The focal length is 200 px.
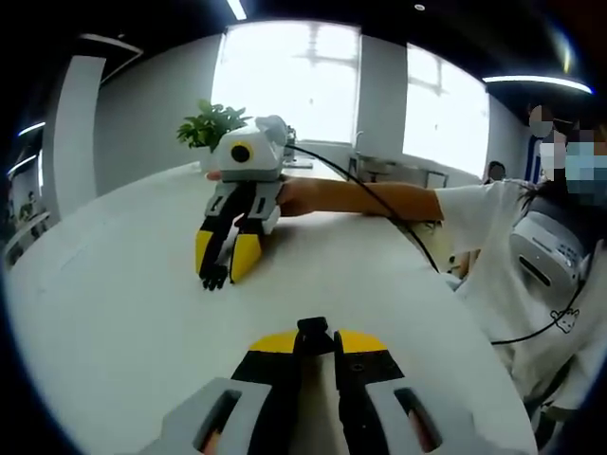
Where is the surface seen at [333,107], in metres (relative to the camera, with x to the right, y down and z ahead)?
(0.256, -1.547, 2.000)

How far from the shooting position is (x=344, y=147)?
86.32 inches

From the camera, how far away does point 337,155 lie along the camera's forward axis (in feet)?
7.329

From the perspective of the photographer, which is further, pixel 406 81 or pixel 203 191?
pixel 406 81

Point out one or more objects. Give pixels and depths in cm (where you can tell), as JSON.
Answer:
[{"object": "white table", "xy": [114, 313]}, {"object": "black cable", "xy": [384, 205]}, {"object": "potted plant", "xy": [211, 125], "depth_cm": 73.8}, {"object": "white shirt", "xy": [493, 246]}]

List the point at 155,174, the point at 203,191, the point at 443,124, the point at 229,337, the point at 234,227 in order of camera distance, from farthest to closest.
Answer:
1. the point at 443,124
2. the point at 155,174
3. the point at 203,191
4. the point at 234,227
5. the point at 229,337

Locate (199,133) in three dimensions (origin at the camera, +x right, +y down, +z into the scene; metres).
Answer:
(-0.505, -0.476, 0.712)

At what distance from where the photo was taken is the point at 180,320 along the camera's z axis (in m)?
0.132

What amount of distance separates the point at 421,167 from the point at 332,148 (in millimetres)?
1224

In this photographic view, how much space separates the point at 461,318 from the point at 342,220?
0.824ft

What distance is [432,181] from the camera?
2.217 metres

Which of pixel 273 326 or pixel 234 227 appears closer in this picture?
pixel 273 326

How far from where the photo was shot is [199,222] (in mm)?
310

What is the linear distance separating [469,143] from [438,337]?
330.6cm

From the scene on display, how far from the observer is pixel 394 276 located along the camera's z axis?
0.211 meters

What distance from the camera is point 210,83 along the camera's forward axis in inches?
62.57

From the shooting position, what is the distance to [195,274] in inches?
7.43

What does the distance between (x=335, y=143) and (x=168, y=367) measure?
96.34 inches
